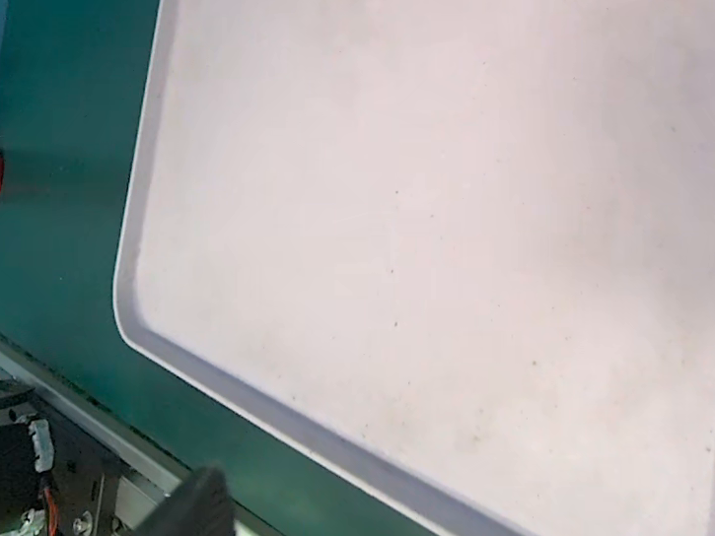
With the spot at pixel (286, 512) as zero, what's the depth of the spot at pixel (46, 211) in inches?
9.9 in.

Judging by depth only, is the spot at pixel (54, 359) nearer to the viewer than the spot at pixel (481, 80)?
No.

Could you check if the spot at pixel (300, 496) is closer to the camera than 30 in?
Yes.

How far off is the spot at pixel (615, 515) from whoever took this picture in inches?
Estimated at 8.6 in.

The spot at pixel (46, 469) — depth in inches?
Estimated at 20.6 in.

